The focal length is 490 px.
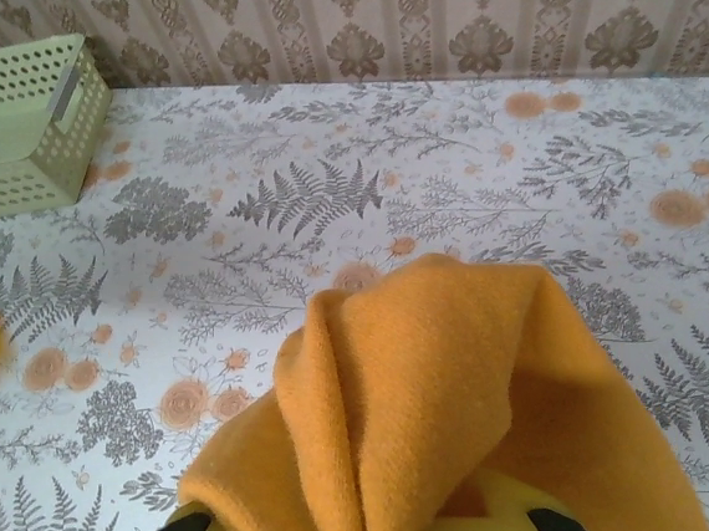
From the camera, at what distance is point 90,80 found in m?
0.58

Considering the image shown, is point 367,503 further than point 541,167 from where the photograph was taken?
No

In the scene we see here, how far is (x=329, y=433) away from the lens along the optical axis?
0.232 ft

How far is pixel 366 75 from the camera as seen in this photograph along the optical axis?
1.928 feet

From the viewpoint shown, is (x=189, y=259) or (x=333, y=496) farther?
(x=189, y=259)

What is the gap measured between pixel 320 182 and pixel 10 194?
33.3 centimetres

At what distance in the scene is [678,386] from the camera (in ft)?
1.10

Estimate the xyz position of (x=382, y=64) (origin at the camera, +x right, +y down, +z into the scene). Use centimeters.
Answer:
(3.3, -23.6, 57.0)

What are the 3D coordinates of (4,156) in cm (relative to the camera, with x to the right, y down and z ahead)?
(-44.1, -13.8, 61.2)

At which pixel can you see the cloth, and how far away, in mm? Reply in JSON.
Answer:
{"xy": [457, 409], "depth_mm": 74}

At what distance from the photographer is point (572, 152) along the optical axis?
46.0cm

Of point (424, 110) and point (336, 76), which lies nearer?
point (424, 110)

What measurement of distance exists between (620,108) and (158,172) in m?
0.49

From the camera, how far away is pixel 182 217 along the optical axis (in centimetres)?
50.6

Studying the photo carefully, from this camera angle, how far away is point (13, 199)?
0.53 metres

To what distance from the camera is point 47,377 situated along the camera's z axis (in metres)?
0.43

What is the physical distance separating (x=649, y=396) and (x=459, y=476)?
0.33 metres

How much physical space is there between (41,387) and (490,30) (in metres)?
0.56
